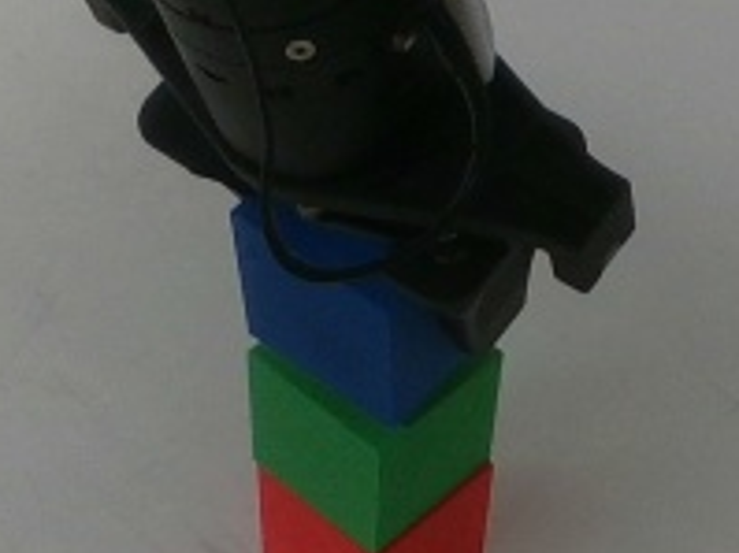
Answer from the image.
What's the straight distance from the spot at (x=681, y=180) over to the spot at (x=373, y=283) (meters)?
0.298

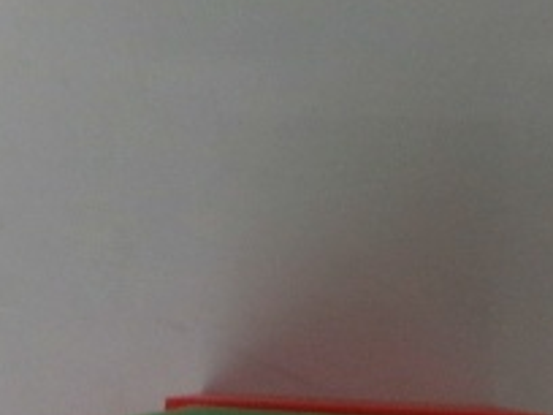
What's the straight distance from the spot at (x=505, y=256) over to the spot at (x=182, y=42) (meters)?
0.068

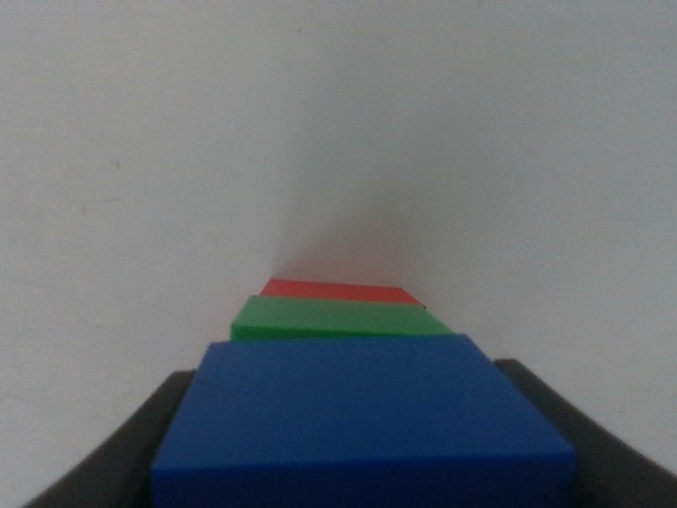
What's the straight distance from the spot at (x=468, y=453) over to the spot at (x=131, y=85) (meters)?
0.195

